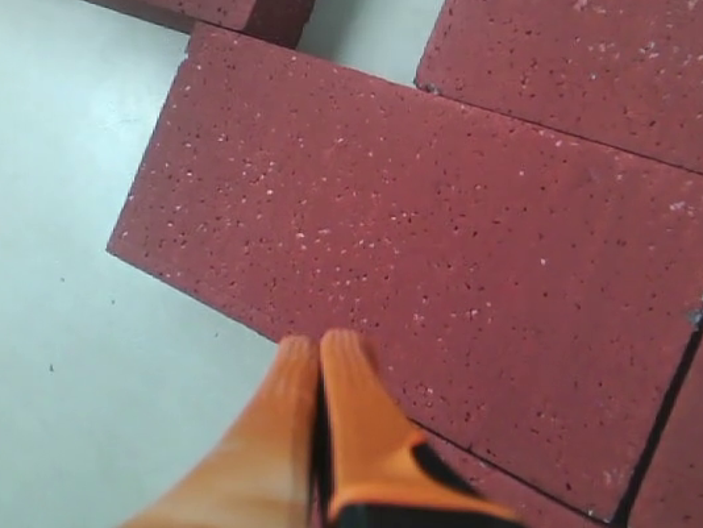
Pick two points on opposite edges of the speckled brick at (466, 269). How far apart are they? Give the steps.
Real size ≈ 23.7 cm
Endpoints: (151, 141), (679, 356)
Apparent size = √((679 - 151)² + (356 - 141)²) = 570 px
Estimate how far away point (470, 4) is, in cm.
26.2
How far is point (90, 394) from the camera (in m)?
0.368
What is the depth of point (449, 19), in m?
0.265
